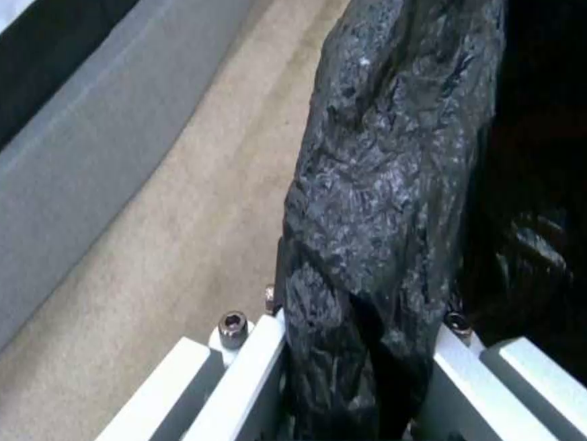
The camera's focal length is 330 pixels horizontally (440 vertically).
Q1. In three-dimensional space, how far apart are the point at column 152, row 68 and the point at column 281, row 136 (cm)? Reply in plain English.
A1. 24.2 cm

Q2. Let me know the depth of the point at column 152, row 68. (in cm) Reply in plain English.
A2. About 55.4 cm from the camera.

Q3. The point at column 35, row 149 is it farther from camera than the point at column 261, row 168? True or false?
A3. false

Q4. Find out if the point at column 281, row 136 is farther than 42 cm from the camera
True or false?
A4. true

